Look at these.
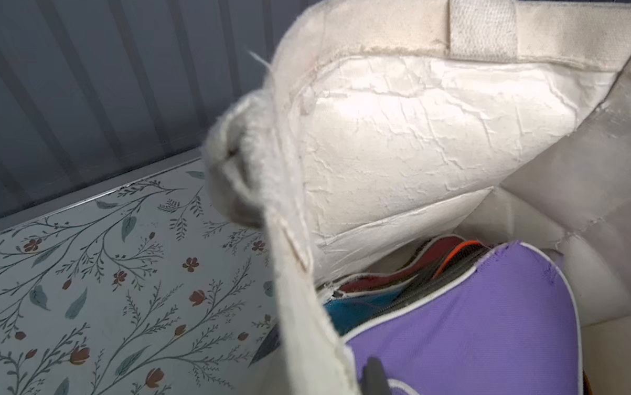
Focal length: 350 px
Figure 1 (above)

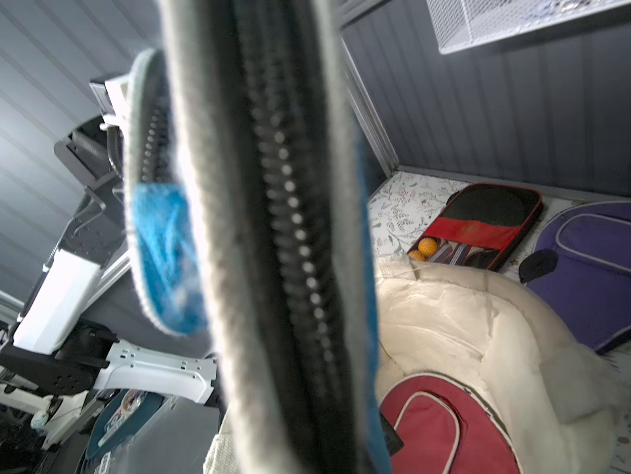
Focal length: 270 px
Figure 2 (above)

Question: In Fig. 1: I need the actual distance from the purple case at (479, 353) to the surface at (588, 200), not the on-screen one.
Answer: About 4.8 inches, straight-line.

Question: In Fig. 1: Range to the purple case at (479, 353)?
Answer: It's roughly 8.7 inches from the lens.

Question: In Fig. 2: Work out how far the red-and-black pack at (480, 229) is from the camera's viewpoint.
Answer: The camera is 21.5 inches from the red-and-black pack at (480, 229).

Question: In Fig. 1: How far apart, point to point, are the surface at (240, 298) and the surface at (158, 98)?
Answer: Close to 10.3 inches.

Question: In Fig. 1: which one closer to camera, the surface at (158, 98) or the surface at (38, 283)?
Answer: The nearer one is the surface at (38, 283).

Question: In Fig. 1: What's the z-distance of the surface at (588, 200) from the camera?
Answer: Close to 8.7 inches.

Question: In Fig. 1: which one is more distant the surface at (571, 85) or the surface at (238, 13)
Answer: That's the surface at (238, 13).

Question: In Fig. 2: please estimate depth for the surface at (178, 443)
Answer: Approximately 27.8 inches.

